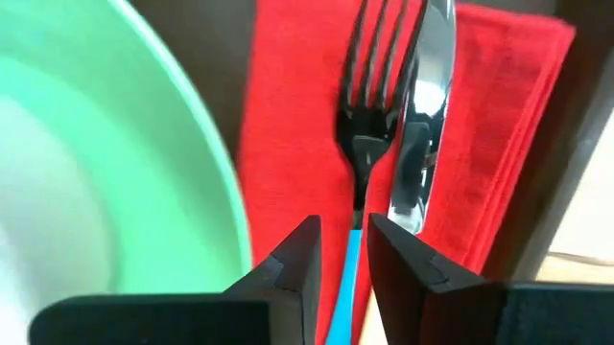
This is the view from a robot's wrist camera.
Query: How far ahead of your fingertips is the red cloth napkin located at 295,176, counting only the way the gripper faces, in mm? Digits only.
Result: 34
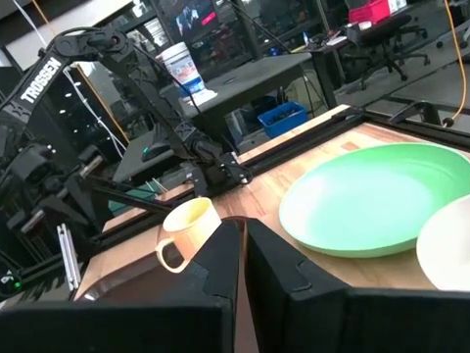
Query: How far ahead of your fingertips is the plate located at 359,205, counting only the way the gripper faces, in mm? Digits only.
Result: 330
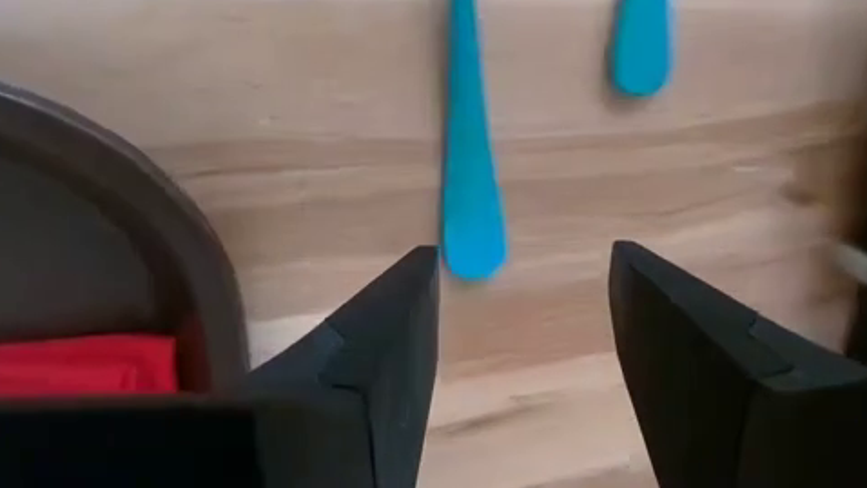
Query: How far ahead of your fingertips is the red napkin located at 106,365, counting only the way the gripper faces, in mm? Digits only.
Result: 20
